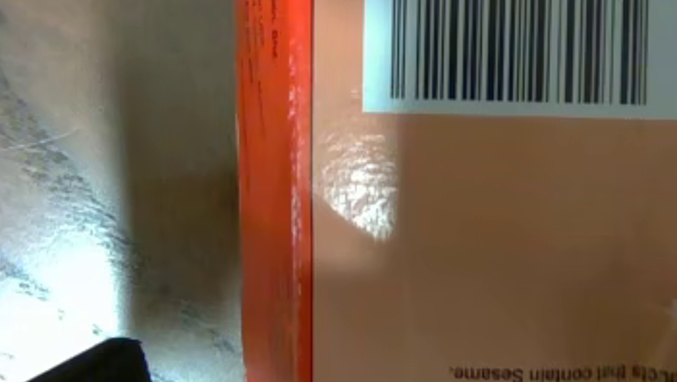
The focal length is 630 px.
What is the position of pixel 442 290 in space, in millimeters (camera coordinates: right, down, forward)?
(13, 12, 76)

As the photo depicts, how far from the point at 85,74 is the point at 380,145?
0.213 ft

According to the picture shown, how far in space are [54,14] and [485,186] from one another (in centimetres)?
8.1

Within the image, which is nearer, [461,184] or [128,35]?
[461,184]

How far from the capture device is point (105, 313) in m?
0.123

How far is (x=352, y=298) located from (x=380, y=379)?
0.036 feet

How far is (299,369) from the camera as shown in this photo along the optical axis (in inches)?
3.14

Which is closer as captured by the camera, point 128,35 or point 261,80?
point 261,80

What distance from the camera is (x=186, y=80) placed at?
115mm

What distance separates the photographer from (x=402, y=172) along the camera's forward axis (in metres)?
0.074

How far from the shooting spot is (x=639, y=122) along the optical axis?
7.1cm

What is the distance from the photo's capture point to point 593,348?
76 mm

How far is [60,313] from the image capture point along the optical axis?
123 millimetres

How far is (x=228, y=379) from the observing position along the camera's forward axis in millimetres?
127

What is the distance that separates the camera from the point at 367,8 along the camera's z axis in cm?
7.1

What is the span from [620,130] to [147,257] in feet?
0.283

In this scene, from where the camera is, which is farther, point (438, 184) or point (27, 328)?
point (27, 328)

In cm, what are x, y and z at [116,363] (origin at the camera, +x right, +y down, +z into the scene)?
(-3.0, 2.4, 9.5)

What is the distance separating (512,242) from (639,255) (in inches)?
0.65

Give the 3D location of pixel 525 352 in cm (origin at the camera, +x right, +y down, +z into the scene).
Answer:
(2.3, 2.0, 7.7)

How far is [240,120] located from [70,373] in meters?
0.041
